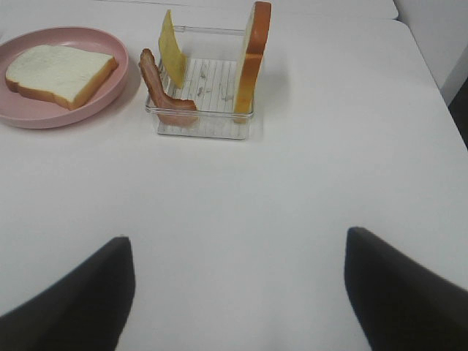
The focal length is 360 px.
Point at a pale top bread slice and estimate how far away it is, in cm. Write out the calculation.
Position in the image: (63, 76)
Opposite edges: (9, 66), (101, 84)
Span in the image = √((101 − 9)² + (84 − 66)²) = 94 px
Actual span ≈ 13.2 cm
Distance = focal length × actual span / span in the image = 360 × 13.2 / 94 = 50.6 cm
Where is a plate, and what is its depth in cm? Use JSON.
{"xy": [20, 111], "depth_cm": 49.0}
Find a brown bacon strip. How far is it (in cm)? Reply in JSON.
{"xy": [150, 72], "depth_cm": 44.1}
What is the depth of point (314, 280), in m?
0.36
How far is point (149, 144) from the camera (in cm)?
46.5
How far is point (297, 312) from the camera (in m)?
0.34
